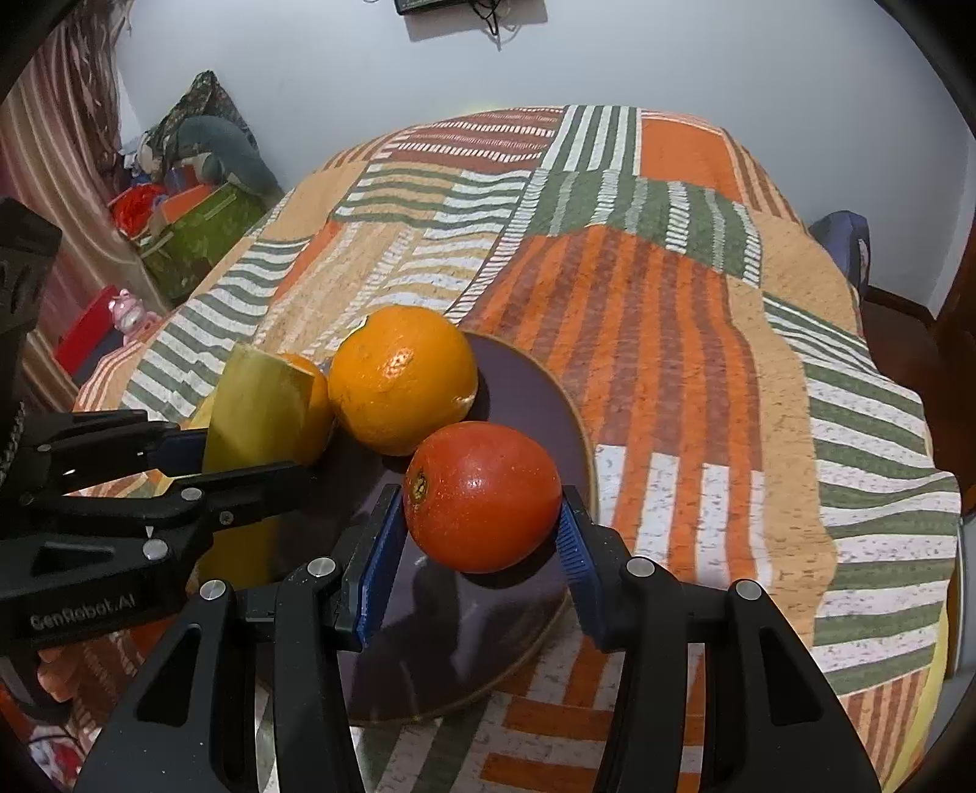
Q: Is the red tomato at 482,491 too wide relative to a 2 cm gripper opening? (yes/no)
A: yes
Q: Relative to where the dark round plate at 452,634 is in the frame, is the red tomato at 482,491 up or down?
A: up
